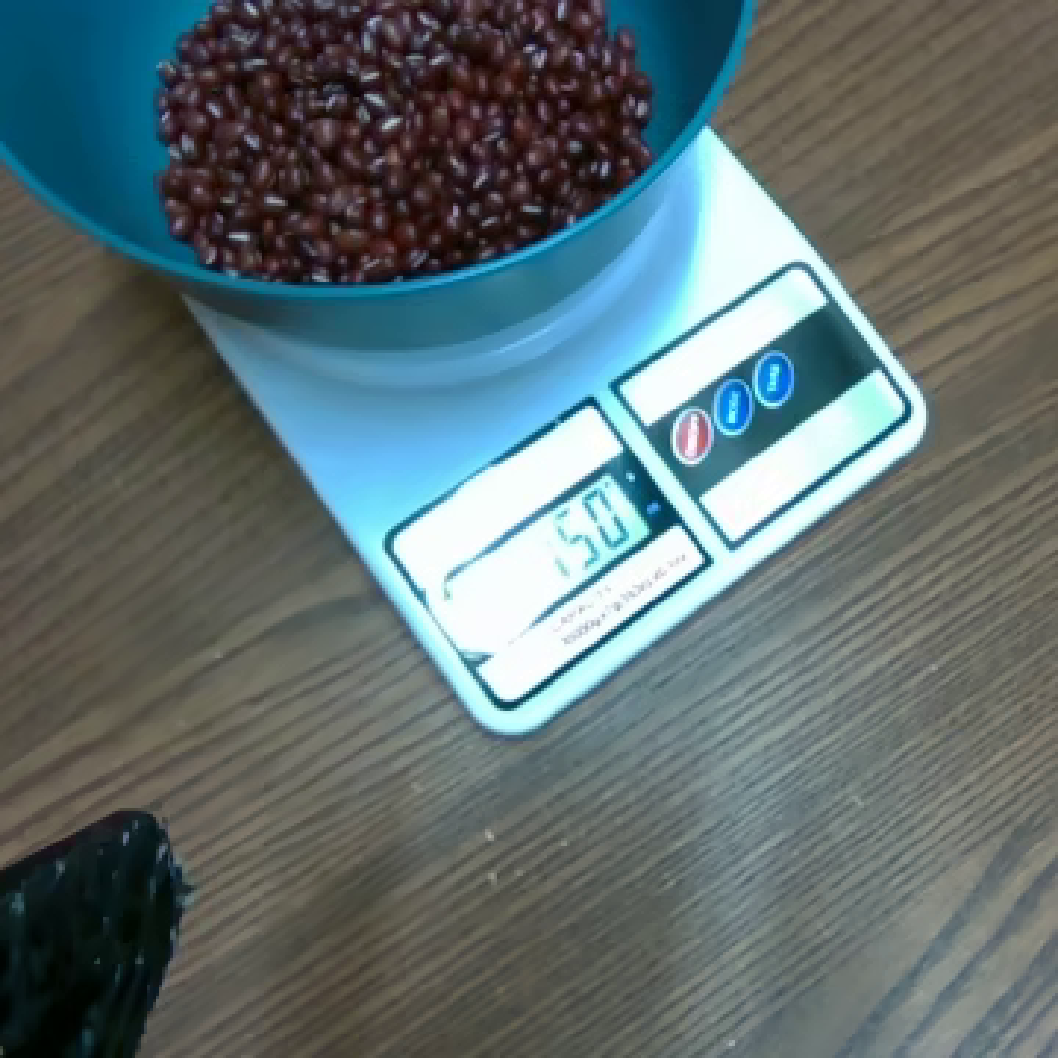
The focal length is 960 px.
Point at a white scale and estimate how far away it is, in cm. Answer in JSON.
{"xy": [565, 468], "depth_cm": 25.3}
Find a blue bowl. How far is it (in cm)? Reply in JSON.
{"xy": [48, 60], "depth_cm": 21.0}
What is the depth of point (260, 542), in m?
0.263
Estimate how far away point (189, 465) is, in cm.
26.8
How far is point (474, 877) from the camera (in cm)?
24.5
